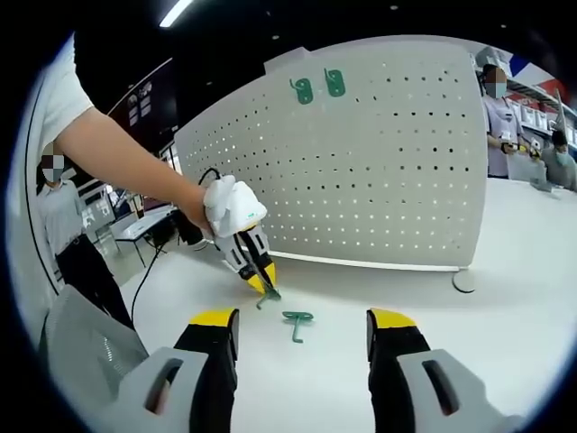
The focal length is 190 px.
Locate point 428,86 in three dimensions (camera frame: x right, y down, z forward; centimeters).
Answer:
(17.5, -18.3, 16.2)

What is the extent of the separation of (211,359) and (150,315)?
1.297ft

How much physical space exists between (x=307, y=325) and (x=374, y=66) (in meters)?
0.381

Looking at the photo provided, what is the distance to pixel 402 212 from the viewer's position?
0.263 m

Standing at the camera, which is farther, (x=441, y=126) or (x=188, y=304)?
(x=188, y=304)

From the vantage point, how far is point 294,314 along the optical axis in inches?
9.79

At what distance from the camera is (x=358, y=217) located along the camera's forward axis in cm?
30.4

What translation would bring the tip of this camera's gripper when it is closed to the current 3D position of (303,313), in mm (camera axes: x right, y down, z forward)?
(-5, 74, 119)

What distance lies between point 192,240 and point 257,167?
1.407 feet

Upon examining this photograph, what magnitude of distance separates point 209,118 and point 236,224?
11.91 inches

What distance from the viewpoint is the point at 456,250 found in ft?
0.773

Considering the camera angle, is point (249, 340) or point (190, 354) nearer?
point (190, 354)

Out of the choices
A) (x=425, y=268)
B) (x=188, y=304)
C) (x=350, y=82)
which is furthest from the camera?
(x=188, y=304)

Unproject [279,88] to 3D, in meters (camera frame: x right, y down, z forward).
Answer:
(-0.032, -0.223, 0.264)

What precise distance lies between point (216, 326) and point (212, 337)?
0.010 metres

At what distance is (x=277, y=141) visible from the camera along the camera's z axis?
31.2 cm

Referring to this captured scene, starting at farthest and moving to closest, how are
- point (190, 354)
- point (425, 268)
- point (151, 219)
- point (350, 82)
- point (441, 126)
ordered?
point (151, 219) → point (425, 268) → point (350, 82) → point (441, 126) → point (190, 354)

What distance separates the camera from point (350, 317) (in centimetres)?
23.9

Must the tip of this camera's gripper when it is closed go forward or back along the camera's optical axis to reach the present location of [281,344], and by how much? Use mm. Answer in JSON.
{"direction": "forward", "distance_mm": 90}

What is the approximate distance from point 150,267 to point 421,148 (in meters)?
0.768

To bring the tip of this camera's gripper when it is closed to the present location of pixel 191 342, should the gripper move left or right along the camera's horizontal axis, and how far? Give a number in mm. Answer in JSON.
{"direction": "left", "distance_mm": 59}

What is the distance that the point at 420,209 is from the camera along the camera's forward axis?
0.808ft

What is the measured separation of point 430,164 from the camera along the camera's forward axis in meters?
0.213

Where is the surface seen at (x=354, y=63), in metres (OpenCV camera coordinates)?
(0.080, -0.227, 0.195)

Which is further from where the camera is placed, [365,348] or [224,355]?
[365,348]

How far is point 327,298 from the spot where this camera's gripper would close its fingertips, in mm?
176

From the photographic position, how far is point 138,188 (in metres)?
0.203
